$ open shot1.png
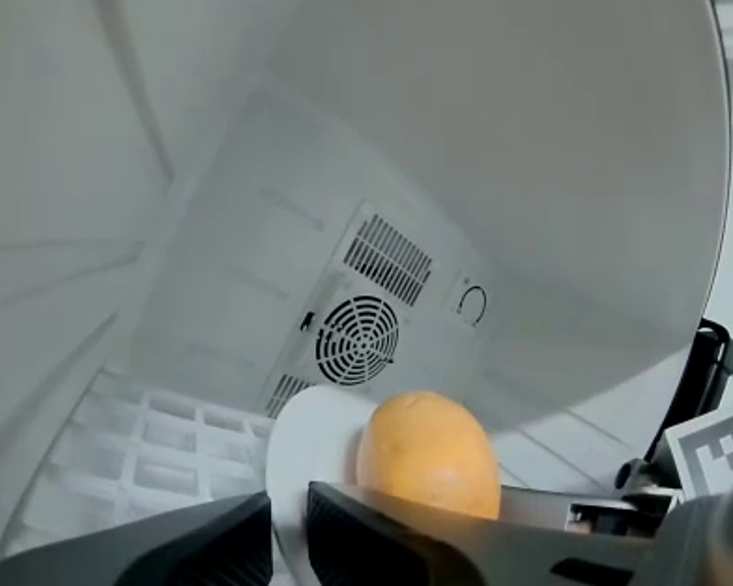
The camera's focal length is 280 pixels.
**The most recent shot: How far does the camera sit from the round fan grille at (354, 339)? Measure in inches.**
8.9 inches

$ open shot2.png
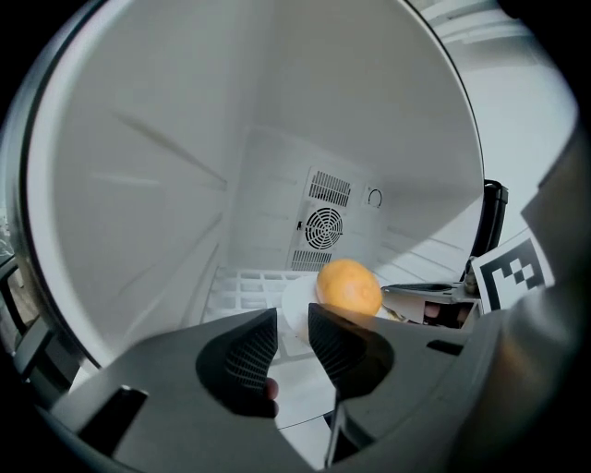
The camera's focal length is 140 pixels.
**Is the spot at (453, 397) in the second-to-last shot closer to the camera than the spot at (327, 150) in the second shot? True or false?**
false

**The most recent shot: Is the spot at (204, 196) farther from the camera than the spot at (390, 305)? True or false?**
false

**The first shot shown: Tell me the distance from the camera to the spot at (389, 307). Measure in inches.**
9.6 inches

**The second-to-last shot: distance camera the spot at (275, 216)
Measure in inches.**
7.4 inches

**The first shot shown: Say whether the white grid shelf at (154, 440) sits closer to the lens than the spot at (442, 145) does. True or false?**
true

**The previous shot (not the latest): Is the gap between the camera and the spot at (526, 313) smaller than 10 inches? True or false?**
false

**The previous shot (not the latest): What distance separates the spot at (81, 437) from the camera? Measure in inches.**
2.8 inches

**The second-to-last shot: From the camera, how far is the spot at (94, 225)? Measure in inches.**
2.2 inches

